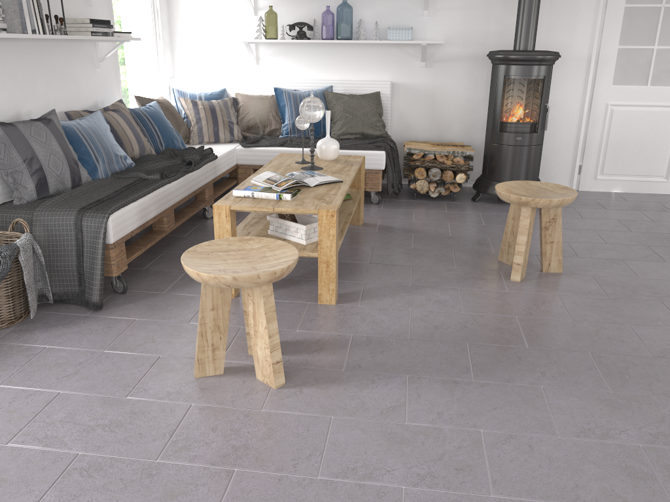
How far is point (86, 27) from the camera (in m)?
3.715
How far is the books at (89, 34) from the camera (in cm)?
374.3
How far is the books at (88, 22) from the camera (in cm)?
370.9
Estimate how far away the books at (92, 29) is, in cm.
372.5
